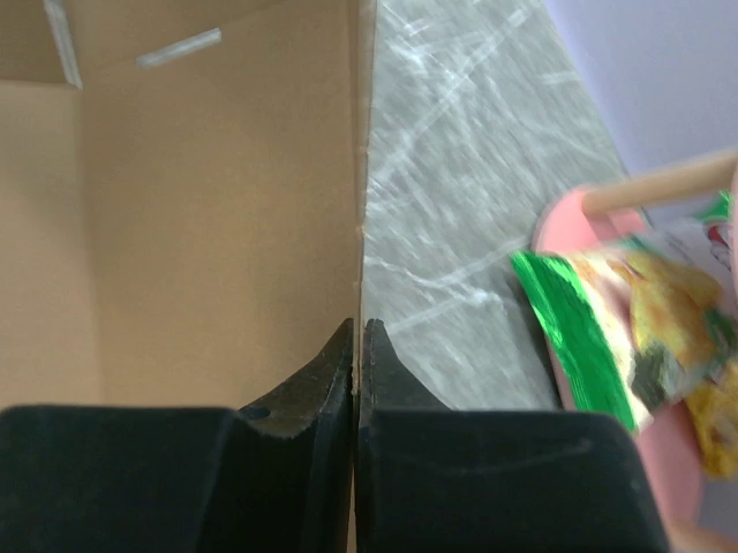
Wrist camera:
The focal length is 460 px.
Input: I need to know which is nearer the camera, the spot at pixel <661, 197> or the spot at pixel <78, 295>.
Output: The spot at pixel <78, 295>
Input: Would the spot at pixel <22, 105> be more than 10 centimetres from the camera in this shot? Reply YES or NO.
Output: YES
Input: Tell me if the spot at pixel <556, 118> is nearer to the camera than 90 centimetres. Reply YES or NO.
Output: YES
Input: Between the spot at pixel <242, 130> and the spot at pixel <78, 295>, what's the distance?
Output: 15.3 centimetres
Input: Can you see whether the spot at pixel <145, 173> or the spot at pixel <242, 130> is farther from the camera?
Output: The spot at pixel <145, 173>
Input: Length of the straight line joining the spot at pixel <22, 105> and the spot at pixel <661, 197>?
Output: 44.9 centimetres
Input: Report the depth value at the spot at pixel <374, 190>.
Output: 37.0 centimetres
